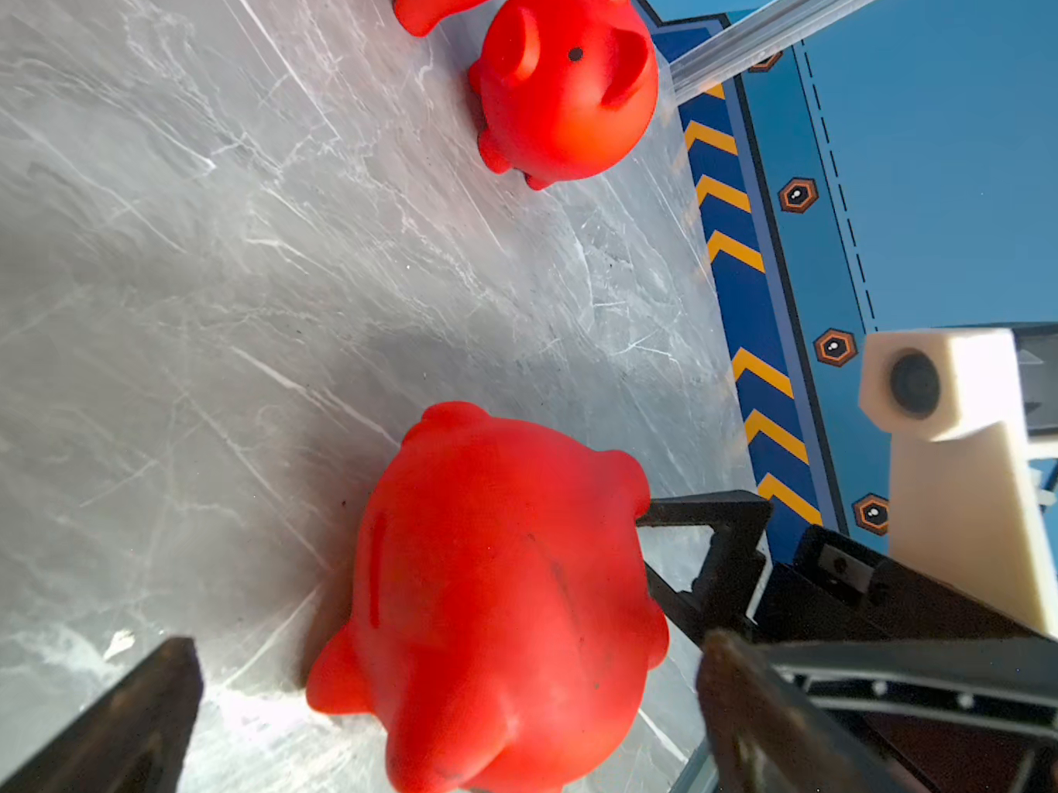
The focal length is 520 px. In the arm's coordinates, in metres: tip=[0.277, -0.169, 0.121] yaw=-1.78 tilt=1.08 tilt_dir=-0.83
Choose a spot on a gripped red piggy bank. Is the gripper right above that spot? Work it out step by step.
Gripped red piggy bank: at (498, 646)
Going straight down, the gripper lands at: (202, 619)
Gap right in the image ≈ 0.040 m
Gap up in the image ≈ -0.004 m
Image right, in the arm's axes = (cos(yaw), sin(yaw)) = (cos(-1.78), sin(-1.78)) = (-0.208, -0.978)
Image up, in the arm's axes = (-sin(yaw), cos(yaw)) = (0.978, -0.208)
Move = gap right × image right + gap up × image up = 0.040 × (-0.208, -0.978) + (-0.004) × (0.978, -0.208) = (-0.012, -0.038) m
Goal = tip + move = (0.277, -0.169) + (-0.012, -0.038) = (0.265, -0.207) m
Length of the move = √((-0.012)² + (-0.038)²) = 0.040 m
Lined up (within 0.02 m)? 0.040 ≥ 0.02, so no
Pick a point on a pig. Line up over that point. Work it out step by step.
Pig: at (565, 78)
Going straight down, the gripper lands at: (202, 619)
Gap right in the image ≈ 0.119 m
Gap up in the image ≈ 0.242 m
Image right, in the arm's axes = (cos(yaw), sin(yaw)) = (cos(-1.78), sin(-1.78)) = (-0.208, -0.978)
Image up, in the arm's axes = (-sin(yaw), cos(yaw)) = (0.978, -0.208)
Move = gap right × image right + gap up × image up = 0.119 × (-0.208, -0.978) + 0.242 × (0.978, -0.208) = (0.212, -0.167) m
Goal = tip + move = (0.277, -0.169) + (0.212, -0.167) = (0.489, -0.336) m
Length of the move = √(0.212² + (-0.167)²) = 0.270 m
Lined up to begin with (within 0.02 m)? 0.270 ≥ 0.02, so no
